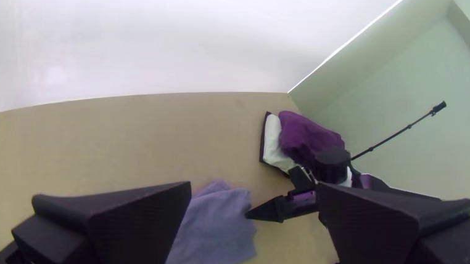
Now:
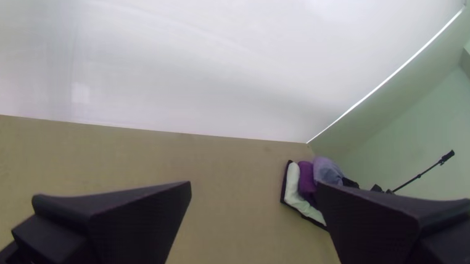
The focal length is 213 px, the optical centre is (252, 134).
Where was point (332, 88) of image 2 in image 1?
[310, 31]
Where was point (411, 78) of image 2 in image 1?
[397, 24]
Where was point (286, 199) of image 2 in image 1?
[265, 158]
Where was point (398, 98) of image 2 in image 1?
[383, 45]
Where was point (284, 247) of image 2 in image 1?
hidden
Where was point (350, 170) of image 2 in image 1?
[335, 119]
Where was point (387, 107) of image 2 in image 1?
[371, 54]
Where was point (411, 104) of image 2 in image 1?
[396, 52]
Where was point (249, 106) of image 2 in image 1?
[216, 56]
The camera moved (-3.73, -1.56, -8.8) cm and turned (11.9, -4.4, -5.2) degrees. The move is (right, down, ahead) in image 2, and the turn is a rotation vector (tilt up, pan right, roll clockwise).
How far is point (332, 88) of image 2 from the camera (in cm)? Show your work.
In image 1: (310, 31)
Lens distortion: too large to triangulate
Depth by eye: about 86.7 cm
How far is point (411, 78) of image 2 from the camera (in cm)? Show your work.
In image 1: (397, 24)
Lens distortion: too large to triangulate
Depth by eye: about 108.8 cm
